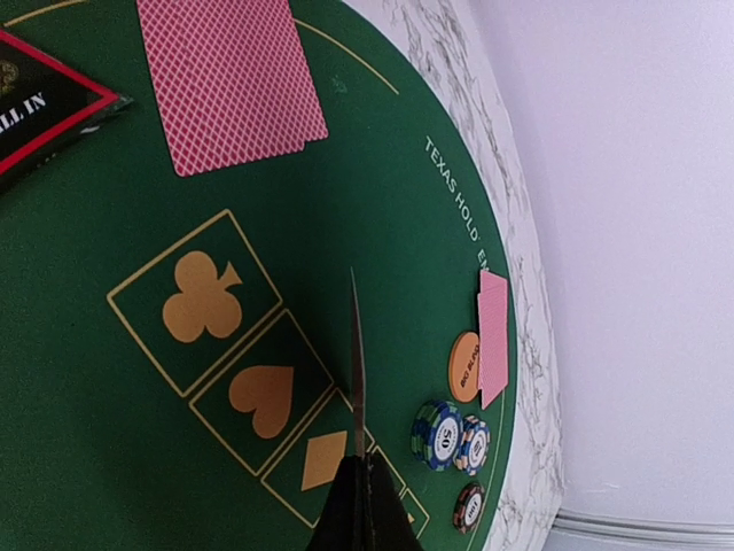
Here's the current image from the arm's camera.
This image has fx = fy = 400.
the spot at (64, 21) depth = 8.9 centimeters.
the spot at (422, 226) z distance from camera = 23.4 centimeters.
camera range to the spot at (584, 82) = 33.9 centimeters.
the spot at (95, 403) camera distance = 9.8 centimeters.
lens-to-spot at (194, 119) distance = 12.9 centimeters.
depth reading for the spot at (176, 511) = 11.1 centimeters.
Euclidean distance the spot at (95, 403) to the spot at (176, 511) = 4.8 centimeters.
